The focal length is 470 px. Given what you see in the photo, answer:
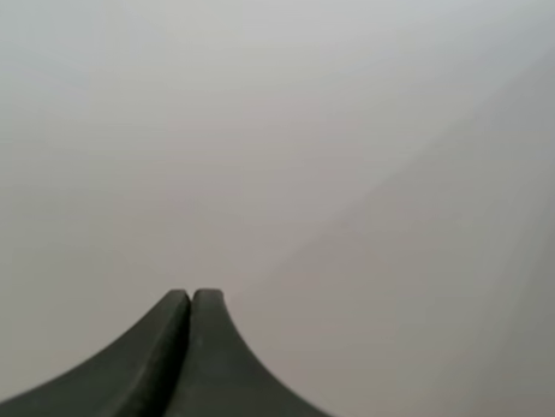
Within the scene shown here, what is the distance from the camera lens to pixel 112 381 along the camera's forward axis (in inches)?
2.60

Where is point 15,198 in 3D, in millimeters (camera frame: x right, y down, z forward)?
(-274, -10, 466)

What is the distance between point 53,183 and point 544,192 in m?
0.500

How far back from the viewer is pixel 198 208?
1.559 ft

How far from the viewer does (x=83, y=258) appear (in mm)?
489

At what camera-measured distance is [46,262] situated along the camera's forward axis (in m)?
0.490

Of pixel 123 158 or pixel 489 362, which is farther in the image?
pixel 489 362

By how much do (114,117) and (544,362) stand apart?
1.758 feet

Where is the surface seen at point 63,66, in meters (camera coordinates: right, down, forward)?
(-0.206, -0.136, 0.426)

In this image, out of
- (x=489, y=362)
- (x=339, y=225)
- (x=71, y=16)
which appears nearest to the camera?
(x=71, y=16)

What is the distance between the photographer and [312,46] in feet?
1.405

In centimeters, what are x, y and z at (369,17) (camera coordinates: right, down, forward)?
(8.4, -17.6, 42.3)

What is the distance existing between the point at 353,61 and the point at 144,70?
19.8cm

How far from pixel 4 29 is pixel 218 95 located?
8.36 inches

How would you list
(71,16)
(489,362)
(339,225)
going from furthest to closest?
(489,362) > (339,225) > (71,16)

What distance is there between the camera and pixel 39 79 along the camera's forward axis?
42.8 centimetres

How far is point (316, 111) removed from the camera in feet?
1.468

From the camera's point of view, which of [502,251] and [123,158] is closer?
[123,158]

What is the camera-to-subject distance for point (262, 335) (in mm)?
523

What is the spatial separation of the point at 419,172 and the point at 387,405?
0.908 feet

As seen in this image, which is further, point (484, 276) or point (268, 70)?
point (484, 276)

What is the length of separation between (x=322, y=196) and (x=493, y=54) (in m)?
0.208

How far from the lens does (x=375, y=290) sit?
0.511 meters
